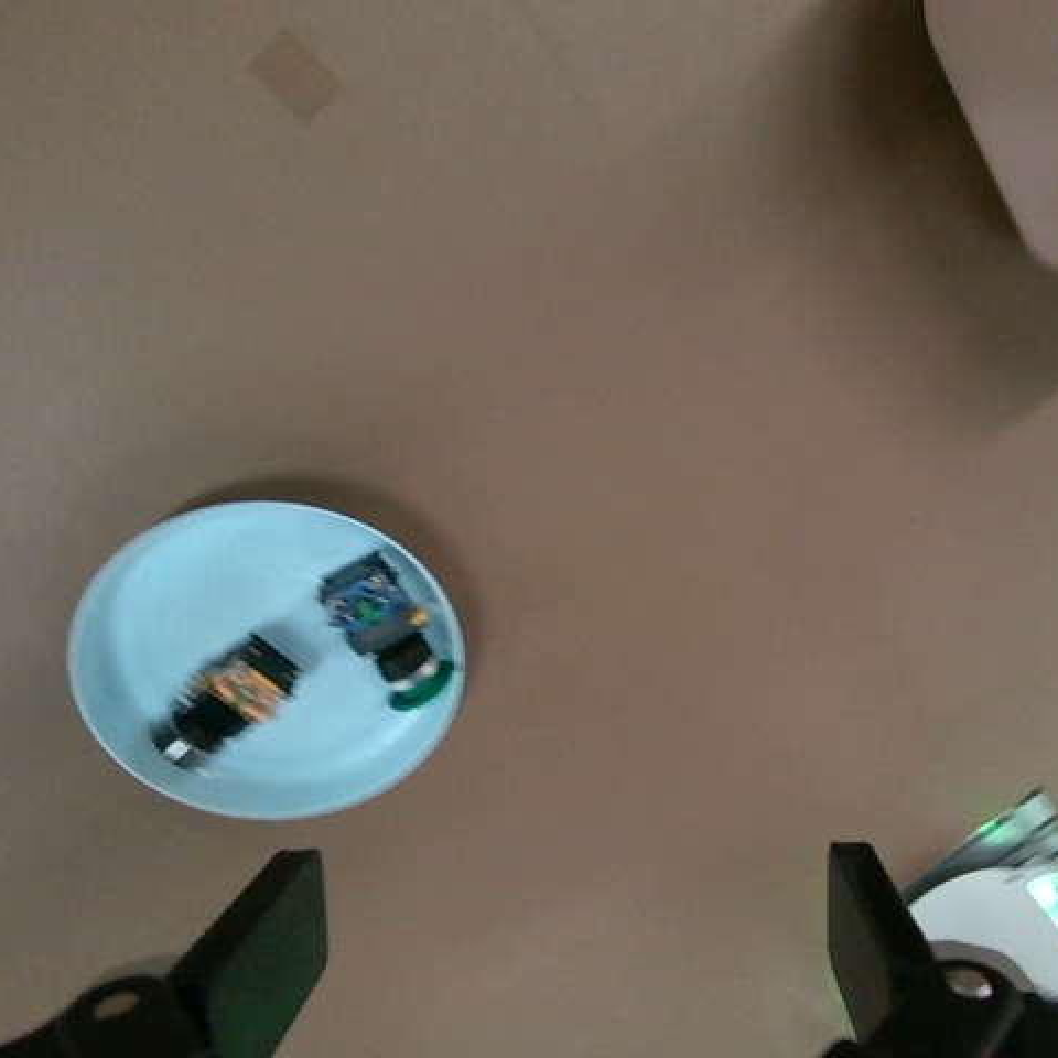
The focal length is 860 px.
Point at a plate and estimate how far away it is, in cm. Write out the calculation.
Position in the image: (219, 574)
Opposite edges: (69, 660), (463, 660)
Size in pixels = 463 − 69 = 394 px
True size ≈ 18.8 cm
Distance from the camera = focal length × true size / size in pixels = 860 × 18.8 / 394 = 41.0 cm
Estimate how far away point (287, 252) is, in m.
0.377
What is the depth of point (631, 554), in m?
0.475
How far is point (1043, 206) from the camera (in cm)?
38.9
